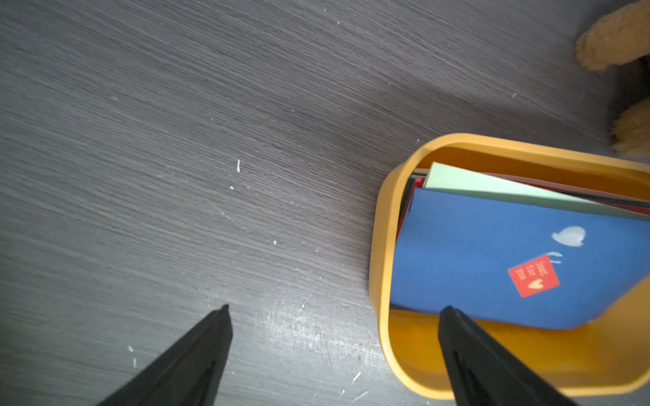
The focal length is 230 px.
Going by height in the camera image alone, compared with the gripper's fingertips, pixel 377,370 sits lower.
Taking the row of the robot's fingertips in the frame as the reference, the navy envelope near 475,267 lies above it.
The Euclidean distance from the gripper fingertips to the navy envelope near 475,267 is 0.126 m.
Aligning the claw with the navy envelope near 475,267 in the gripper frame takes 0.105 m to the right and 0.030 m down.
